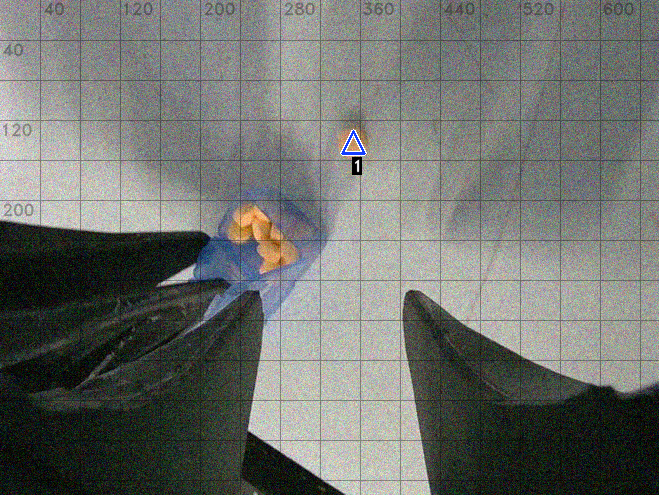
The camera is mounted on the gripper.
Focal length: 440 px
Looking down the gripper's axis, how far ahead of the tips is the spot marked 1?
About 0.051 m.

